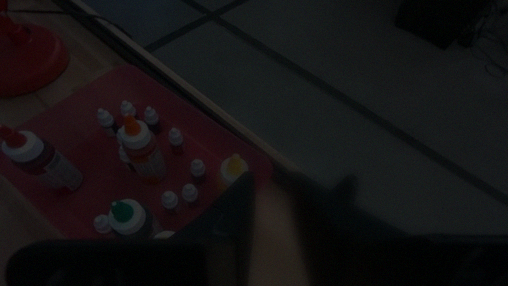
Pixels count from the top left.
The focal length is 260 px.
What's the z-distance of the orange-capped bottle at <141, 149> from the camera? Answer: 26.6 cm
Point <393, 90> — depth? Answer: 176.7 cm
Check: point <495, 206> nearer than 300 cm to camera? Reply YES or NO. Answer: YES
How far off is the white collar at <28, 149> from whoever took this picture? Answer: 24.0 cm
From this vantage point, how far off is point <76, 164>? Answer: 33.6 cm
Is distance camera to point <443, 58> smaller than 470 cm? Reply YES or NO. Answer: YES
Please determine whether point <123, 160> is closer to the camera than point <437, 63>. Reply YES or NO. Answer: YES
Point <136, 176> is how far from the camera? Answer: 33.7 cm
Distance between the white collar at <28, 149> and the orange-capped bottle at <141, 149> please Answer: 9.8 cm
